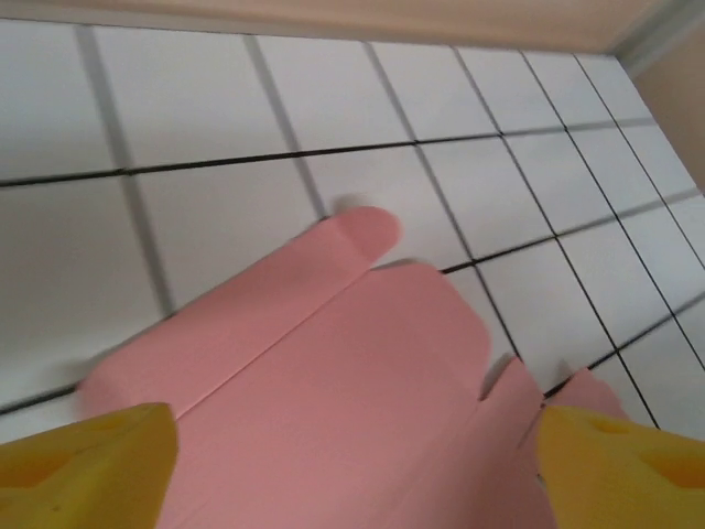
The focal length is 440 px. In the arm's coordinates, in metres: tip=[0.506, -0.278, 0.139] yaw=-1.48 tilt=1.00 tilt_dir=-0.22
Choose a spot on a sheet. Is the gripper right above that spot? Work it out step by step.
Sheet: at (331, 375)
Spot straight below the gripper: (234, 457)
Offset right in the picture ≈ 0.046 m
Offset up in the picture ≈ 0.042 m
Picture right, in the arm's axes = (cos(yaw), sin(yaw)) = (cos(-1.48), sin(-1.48)) = (0.091, -0.996)
Picture up, in the arm's axes = (-sin(yaw), cos(yaw)) = (0.996, 0.091)
Move = offset right × picture right + offset up × picture up = 0.046 × (0.091, -0.996) + 0.042 × (0.996, 0.091) = (0.046, -0.042) m
Goal = tip + move = (0.506, -0.278) + (0.046, -0.042) = (0.552, -0.320) m
Distance to move = √(0.046² + (-0.042)²) = 0.062 m
Lined up (within 0.02 m)? 0.062 ≥ 0.02, so no
